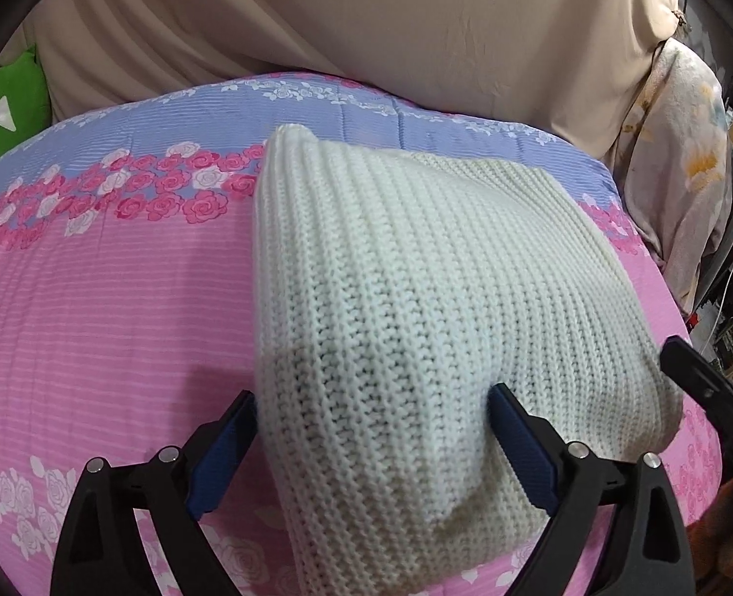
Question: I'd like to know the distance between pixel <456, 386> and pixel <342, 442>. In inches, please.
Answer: 1.7 in

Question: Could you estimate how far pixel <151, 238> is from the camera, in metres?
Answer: 0.160 m

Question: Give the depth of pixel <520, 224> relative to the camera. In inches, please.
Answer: 5.7 in

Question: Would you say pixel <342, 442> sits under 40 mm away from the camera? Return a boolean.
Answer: false

